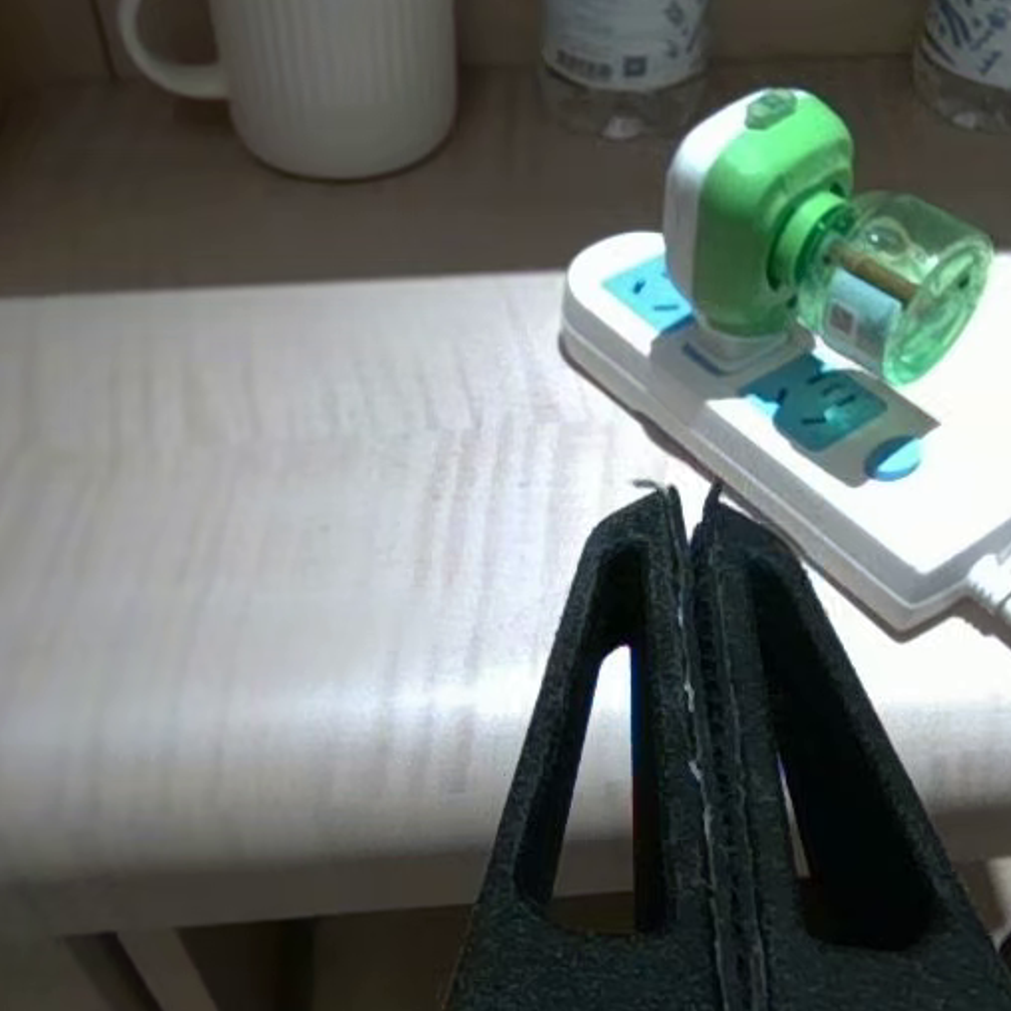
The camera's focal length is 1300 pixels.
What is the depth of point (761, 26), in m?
0.562
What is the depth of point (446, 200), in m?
0.504
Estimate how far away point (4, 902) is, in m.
0.361
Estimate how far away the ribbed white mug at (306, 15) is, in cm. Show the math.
True span ≈ 12.5 cm
Edges: (120, 15), (452, 15)
Span in the image = 452 − 120 = 332 px
Depth = focal length × true span ÷ span in the image = 1300 × 12.5 ÷ 332 = 48.9 cm
